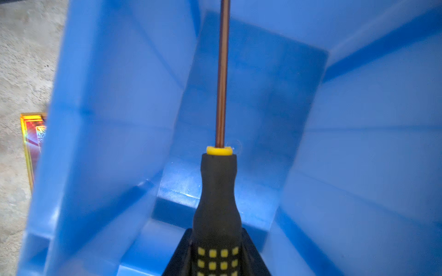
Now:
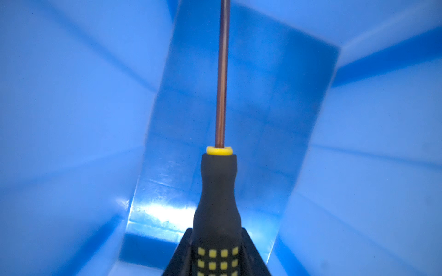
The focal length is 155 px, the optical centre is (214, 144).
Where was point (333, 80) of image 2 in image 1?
[324, 77]
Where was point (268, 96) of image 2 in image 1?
[269, 91]
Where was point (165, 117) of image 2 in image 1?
[189, 107]
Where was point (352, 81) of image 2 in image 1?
[335, 77]
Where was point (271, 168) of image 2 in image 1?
[272, 149]
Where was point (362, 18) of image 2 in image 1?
[338, 29]
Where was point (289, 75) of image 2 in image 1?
[285, 74]
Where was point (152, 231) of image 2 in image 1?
[177, 196]
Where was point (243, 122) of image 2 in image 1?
[248, 111]
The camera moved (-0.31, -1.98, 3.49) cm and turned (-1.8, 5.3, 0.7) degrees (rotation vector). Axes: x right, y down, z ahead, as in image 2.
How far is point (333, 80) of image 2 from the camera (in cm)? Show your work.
Match in image 1: (324, 77)
Lens distortion: small
Without the rotation = (324, 77) rotated by (1.8, -5.3, -0.7) degrees = (304, 74)
Parallax in x = 304 - 333 = -29 px
Pixels from centre = 304 - 214 = 90 px
Depth = (focal length * move right - pixels from centre * move ahead) / parallax = (155 * (-0.31) - 90 * 3.49) / (-29) = (-48.05 - 314.1) / (-29) = -362.15 / (-29) = 12.5 cm
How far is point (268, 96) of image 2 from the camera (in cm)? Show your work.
Match in image 1: (269, 91)
Lens distortion: small
Without the rotation = (269, 91) rotated by (1.8, -5.3, -0.7) degrees = (253, 86)
Parallax in x = 253 - 268 = -15 px
Pixels from centre = 253 - 214 = 39 px
Depth = (focal length * move right - pixels from centre * move ahead) / parallax = (155 * (-0.31) - 39 * 3.49) / (-15) = (-48.05 - 136.11) / (-15) = -184.16 / (-15) = 12.3 cm
